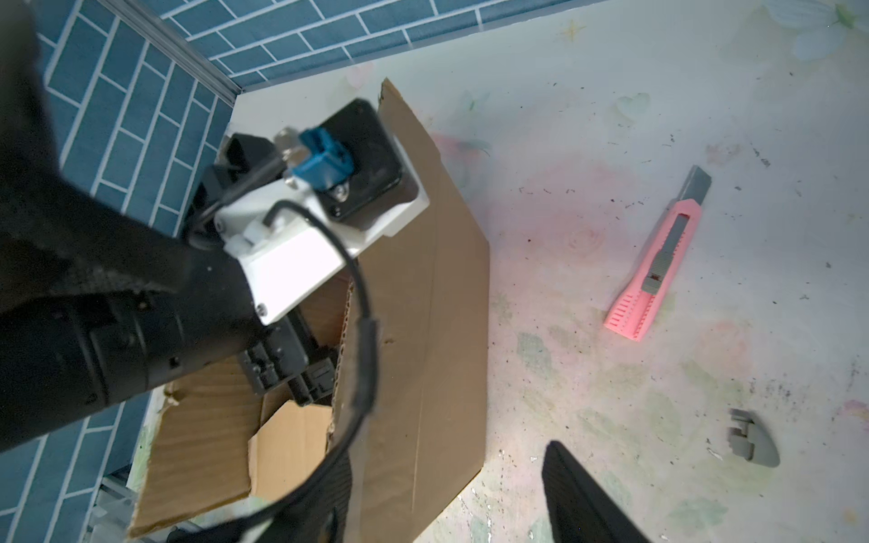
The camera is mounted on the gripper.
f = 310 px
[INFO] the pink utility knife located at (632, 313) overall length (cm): 17.5
